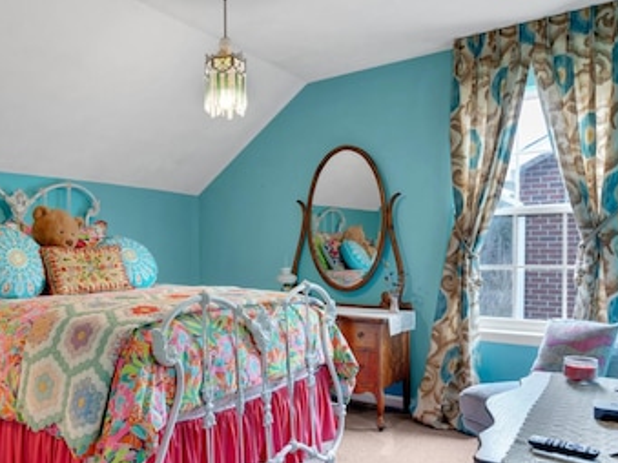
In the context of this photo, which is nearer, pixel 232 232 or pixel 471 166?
pixel 471 166

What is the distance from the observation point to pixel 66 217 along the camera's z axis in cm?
340

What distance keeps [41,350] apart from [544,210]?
3.12 meters

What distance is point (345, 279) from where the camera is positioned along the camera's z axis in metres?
4.39

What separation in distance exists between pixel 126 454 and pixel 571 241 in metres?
3.07

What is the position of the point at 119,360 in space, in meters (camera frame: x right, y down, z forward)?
(-0.68, 0.46, 1.94)

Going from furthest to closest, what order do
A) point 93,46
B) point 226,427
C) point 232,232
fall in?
1. point 232,232
2. point 93,46
3. point 226,427

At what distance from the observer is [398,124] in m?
4.24

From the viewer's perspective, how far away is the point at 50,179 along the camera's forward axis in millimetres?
3834

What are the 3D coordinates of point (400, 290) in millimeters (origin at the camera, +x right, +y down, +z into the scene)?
(631, 435, 4167)

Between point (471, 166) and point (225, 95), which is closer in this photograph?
point (225, 95)

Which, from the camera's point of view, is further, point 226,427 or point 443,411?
point 443,411

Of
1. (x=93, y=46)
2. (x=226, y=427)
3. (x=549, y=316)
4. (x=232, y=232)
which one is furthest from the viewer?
(x=232, y=232)

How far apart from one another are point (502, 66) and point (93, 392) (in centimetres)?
313

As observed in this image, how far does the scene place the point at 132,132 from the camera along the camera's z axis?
4.03 m

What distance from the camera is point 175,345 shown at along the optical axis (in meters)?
2.05

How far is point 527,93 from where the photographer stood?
12.6 feet

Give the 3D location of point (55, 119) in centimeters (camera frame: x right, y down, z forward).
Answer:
(-163, -72, 351)

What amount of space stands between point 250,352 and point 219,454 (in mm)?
446

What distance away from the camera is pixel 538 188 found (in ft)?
12.9

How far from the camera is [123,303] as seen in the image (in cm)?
246

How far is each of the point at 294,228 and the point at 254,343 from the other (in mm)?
2273

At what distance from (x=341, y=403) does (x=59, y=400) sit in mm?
1533
